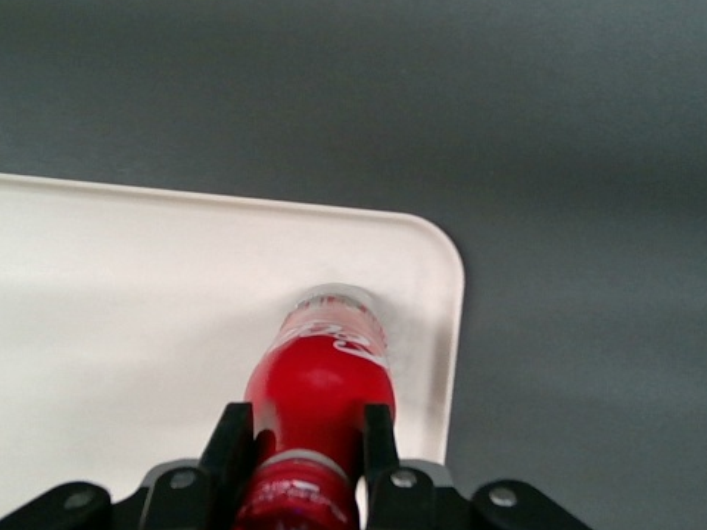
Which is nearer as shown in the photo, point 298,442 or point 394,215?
point 298,442

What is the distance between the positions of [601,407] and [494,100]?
0.574 feet

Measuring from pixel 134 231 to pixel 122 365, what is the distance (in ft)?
0.242

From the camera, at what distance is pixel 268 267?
1.003ft

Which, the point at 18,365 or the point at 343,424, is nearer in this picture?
the point at 343,424

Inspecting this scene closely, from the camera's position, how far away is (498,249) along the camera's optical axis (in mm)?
307

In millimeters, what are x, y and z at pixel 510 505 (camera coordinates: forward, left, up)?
(101, -27, -42)

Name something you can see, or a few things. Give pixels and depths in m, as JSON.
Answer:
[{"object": "tray", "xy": [34, 315], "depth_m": 0.306}, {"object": "coke bottle", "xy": [314, 440], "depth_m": 0.146}]

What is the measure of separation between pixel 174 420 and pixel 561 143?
25.8 cm

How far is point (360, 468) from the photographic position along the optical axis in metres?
0.141

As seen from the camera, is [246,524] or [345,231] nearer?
[246,524]

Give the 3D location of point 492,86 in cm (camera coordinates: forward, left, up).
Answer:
(30.2, -7.4, 9.6)

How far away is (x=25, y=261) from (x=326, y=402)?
0.227 m

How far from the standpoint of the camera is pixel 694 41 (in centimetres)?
30.3

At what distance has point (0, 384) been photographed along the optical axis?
1.009 feet

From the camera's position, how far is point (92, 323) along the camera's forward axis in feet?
1.005

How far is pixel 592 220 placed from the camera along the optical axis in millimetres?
307

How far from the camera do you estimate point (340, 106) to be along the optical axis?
302 millimetres
